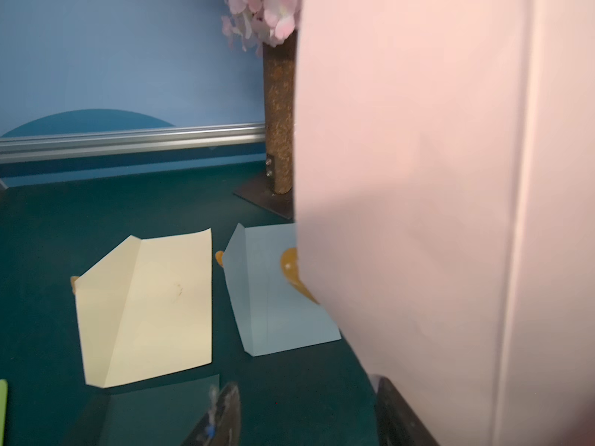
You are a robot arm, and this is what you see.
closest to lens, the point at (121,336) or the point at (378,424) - the point at (378,424)
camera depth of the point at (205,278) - 0.36 m
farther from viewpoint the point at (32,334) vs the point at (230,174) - the point at (230,174)
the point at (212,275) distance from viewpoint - 0.37 m
